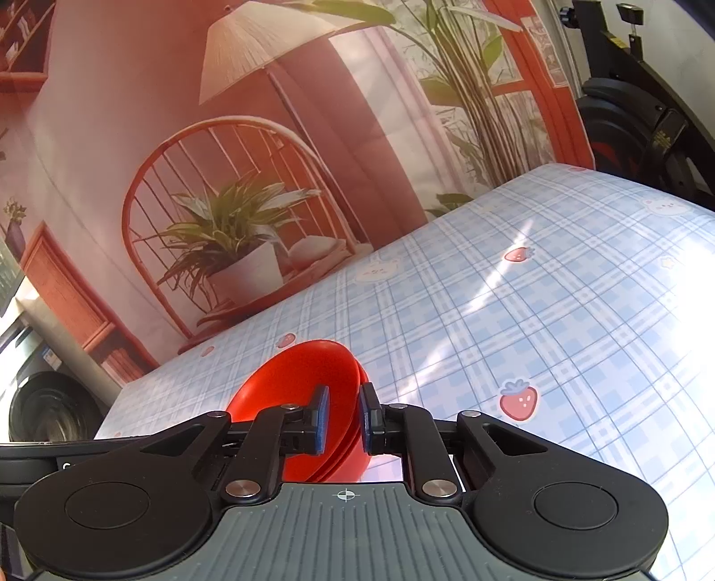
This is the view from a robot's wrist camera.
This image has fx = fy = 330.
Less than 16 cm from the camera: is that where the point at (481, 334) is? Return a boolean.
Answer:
False
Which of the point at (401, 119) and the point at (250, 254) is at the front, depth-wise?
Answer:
point at (401, 119)
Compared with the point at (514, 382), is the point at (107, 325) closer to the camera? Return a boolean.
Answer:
False
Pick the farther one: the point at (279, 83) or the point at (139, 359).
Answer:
point at (139, 359)
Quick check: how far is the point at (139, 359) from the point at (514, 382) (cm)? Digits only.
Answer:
76.6
